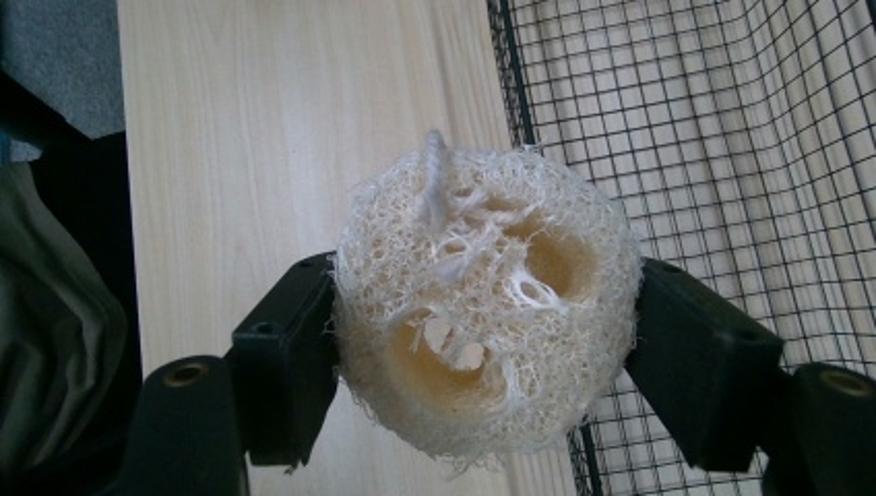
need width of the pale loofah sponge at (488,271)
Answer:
The true width of the pale loofah sponge at (488,271) is 5.0 cm.
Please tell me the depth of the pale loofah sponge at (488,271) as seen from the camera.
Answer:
The depth of the pale loofah sponge at (488,271) is 7.1 cm.
